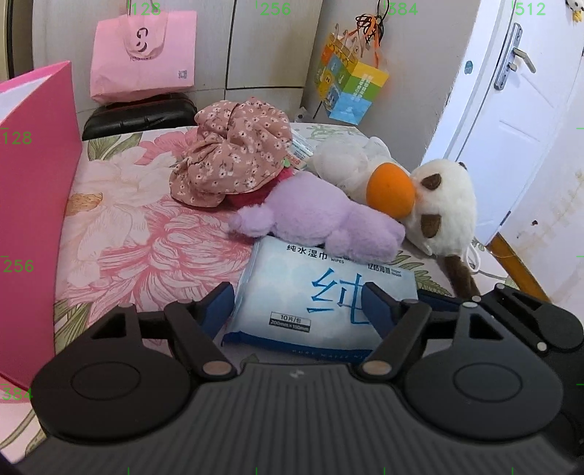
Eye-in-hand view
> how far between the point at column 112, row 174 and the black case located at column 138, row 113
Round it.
Looks like 0.54 m.
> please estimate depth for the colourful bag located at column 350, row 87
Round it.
0.66 m, roughly.
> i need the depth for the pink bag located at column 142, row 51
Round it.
It's about 0.56 m away.
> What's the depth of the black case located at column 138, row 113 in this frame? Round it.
It's roughly 0.62 m from the lens.
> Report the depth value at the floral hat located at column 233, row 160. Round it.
It's about 0.18 m away.
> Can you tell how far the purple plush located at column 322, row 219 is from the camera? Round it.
The camera is 0.18 m from the purple plush located at column 322, row 219.
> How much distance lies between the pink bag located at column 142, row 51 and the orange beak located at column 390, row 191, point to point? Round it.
Roughly 0.77 m in a straight line.
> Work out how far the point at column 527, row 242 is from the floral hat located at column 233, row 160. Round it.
I get 1.60 m.
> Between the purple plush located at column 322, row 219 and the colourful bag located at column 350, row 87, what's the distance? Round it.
roughly 0.62 m
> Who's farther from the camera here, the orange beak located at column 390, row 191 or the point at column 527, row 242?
The point at column 527, row 242, I'd say.
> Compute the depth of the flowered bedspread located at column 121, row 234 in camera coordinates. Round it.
Maybe 0.18 m.
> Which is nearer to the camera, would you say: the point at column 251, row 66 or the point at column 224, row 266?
The point at column 224, row 266, it seems.
